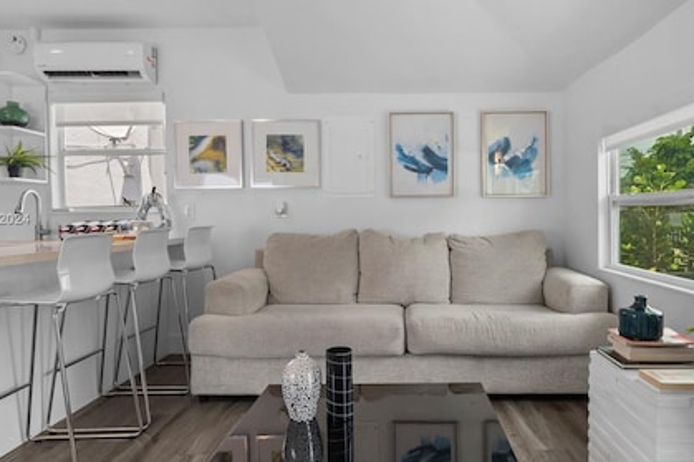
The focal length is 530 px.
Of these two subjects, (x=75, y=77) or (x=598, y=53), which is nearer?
(x=598, y=53)

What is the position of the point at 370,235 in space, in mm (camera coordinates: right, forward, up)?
(170, 3890, -33)

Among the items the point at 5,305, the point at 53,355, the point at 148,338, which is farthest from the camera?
the point at 148,338

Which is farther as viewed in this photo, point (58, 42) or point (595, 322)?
point (58, 42)

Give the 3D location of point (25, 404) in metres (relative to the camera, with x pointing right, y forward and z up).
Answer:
(-1.57, 2.63, -0.85)

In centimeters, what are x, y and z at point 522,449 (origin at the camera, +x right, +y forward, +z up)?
(80, 244, -99)

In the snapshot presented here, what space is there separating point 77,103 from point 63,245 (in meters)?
2.56

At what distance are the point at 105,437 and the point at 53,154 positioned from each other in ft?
8.52

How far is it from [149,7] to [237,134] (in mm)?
1096

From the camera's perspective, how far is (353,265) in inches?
149

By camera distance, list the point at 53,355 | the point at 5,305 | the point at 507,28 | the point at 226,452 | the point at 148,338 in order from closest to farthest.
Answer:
1. the point at 226,452
2. the point at 5,305
3. the point at 53,355
4. the point at 507,28
5. the point at 148,338

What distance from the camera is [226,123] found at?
422 cm

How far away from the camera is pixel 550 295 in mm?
3448

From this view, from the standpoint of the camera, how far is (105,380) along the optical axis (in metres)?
3.34

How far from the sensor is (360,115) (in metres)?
4.20

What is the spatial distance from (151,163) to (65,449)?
237 cm

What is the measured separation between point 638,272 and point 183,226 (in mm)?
3250

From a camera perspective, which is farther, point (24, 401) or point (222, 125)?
point (222, 125)

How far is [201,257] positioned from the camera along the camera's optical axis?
3.65 m

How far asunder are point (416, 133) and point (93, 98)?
2.61 m

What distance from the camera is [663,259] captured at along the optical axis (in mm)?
2899

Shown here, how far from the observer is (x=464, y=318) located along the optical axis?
310cm

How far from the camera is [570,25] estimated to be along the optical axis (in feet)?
10.1
